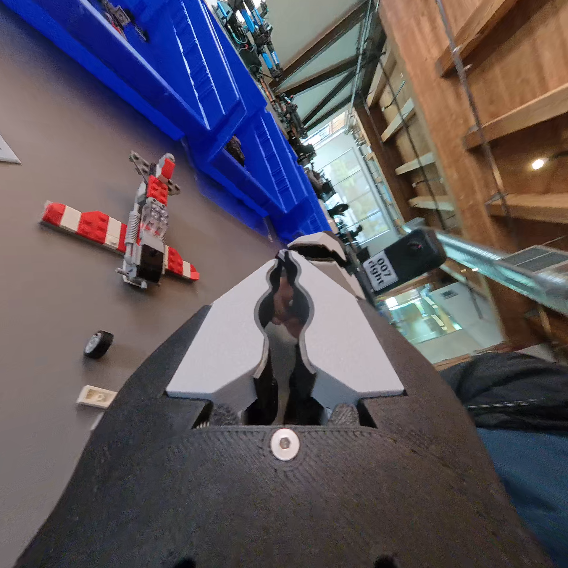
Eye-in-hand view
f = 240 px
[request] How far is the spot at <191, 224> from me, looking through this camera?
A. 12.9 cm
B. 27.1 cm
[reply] B. 27.1 cm
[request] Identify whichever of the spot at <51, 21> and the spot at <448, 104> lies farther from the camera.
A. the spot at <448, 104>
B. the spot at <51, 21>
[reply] A. the spot at <448, 104>
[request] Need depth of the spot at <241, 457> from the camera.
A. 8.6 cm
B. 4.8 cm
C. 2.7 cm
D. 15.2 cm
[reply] B. 4.8 cm
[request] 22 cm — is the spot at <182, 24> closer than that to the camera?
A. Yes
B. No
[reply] B. No
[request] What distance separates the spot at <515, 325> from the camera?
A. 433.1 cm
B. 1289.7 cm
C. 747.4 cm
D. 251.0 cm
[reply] A. 433.1 cm
